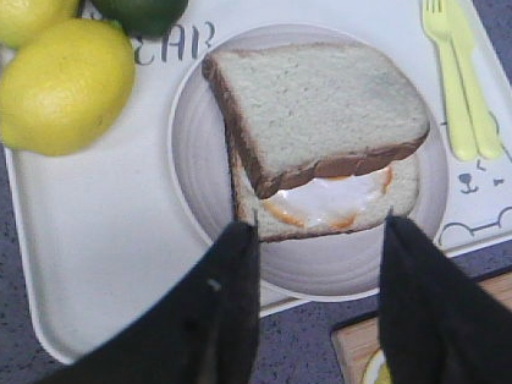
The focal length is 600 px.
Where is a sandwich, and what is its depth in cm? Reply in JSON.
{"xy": [326, 121], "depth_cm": 37.8}
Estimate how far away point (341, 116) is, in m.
0.386
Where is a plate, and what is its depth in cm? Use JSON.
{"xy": [324, 268], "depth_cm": 38.5}
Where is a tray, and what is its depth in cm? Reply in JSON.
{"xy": [106, 234], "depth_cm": 35.1}
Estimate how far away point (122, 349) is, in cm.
7.2
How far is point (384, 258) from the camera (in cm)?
11.5
